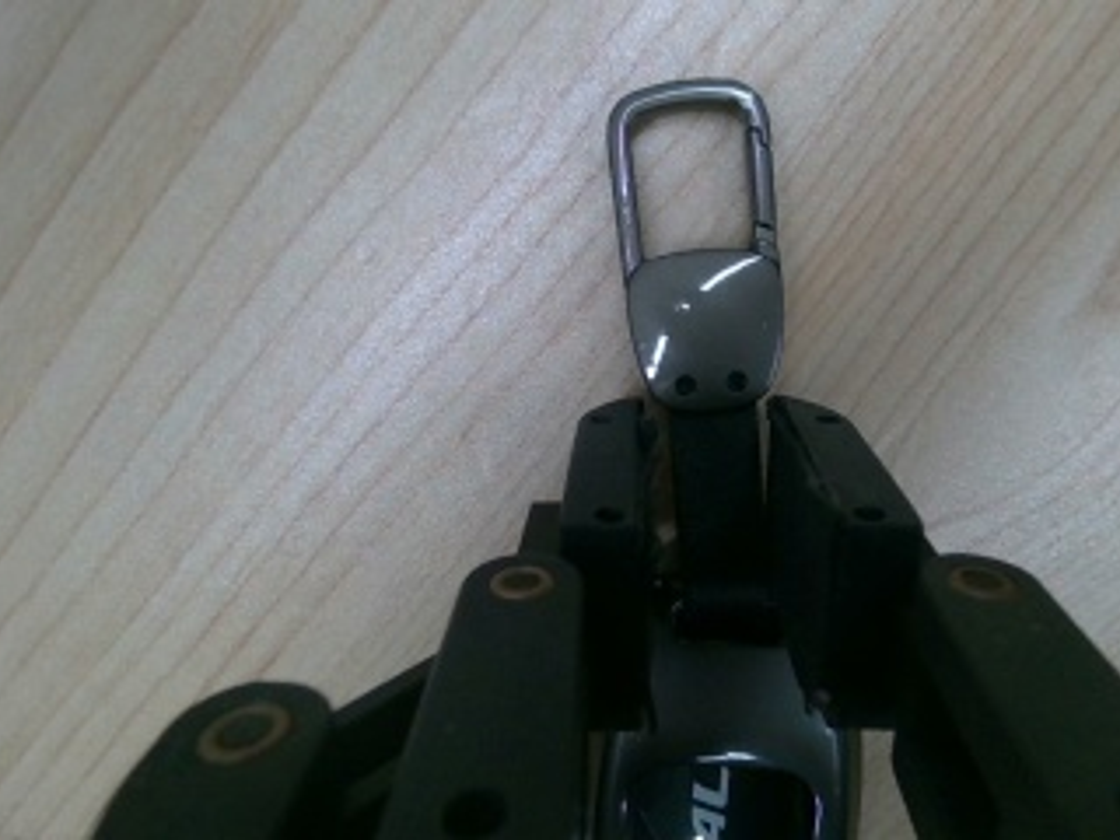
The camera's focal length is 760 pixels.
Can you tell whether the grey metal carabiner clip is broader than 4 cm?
No.
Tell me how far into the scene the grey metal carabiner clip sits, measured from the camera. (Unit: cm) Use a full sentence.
The grey metal carabiner clip lies at roughly 8.5 cm from the camera.
